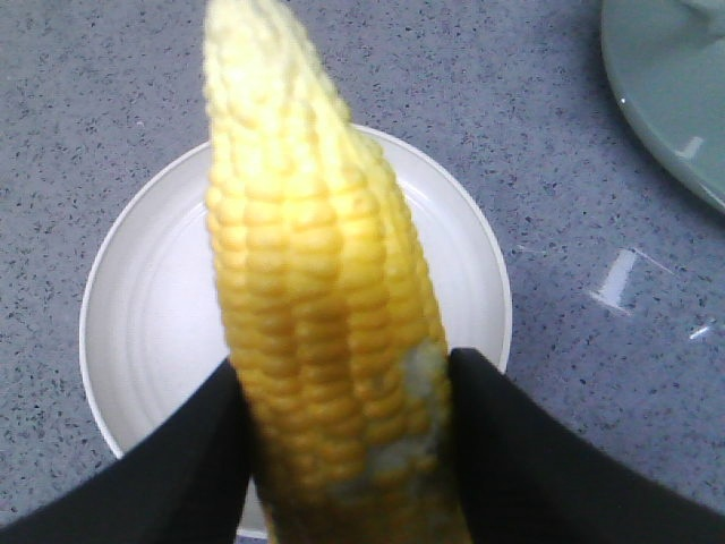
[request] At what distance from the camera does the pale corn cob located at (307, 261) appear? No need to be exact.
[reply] 91mm
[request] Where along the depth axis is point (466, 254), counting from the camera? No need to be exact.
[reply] 265mm
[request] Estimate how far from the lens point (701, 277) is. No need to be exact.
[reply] 271mm
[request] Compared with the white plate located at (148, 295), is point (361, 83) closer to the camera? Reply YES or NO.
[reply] NO
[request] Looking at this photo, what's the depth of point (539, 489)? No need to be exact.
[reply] 70mm
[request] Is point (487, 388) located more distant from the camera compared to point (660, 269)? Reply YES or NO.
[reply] NO
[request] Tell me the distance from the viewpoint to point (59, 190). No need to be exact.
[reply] 308mm
